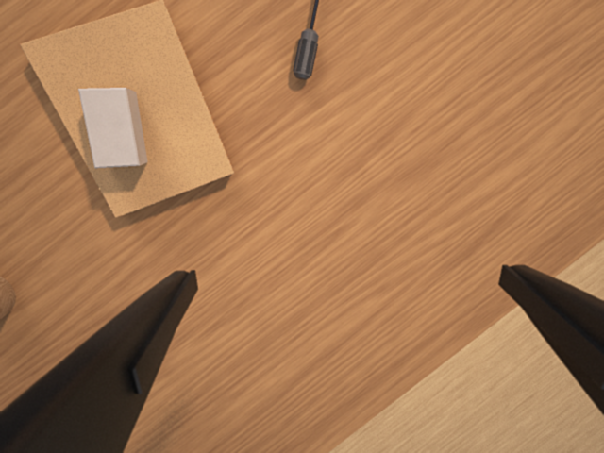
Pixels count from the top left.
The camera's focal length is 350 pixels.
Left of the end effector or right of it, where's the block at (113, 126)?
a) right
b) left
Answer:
b) left
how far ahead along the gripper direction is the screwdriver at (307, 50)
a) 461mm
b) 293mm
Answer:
b) 293mm
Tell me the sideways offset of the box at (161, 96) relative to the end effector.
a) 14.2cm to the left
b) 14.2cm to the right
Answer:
a) 14.2cm to the left
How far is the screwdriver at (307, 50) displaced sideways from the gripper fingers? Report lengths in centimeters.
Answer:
1.1cm to the left
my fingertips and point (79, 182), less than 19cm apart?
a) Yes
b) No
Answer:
b) No
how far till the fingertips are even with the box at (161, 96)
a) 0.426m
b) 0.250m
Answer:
b) 0.250m
